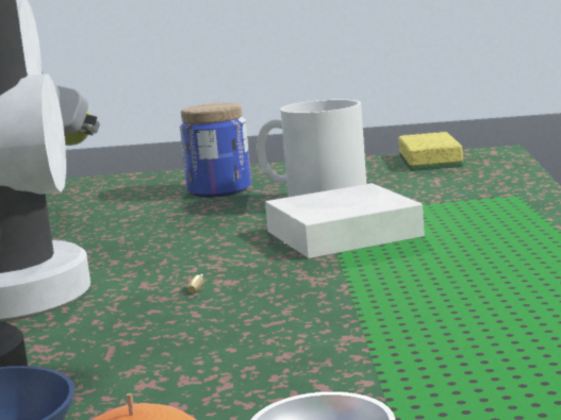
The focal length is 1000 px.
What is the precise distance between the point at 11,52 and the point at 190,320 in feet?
0.87

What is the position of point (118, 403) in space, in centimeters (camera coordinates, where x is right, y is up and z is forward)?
(-10.6, -12.7, 65.9)

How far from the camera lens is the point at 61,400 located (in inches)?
24.39

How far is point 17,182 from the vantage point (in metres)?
0.84

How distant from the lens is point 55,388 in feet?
2.07

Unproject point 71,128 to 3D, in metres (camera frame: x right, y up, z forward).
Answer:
(-0.250, 0.098, 1.204)

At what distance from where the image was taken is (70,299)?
865mm

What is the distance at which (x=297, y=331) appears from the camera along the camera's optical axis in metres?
0.76

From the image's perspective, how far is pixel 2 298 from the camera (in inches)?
32.72

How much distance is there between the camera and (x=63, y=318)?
2.736 feet

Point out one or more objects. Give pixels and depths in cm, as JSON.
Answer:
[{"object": "jar", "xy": [215, 150], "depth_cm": 120.0}, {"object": "mug", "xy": [318, 146], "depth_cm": 108.9}]

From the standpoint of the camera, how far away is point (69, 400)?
1.938 ft
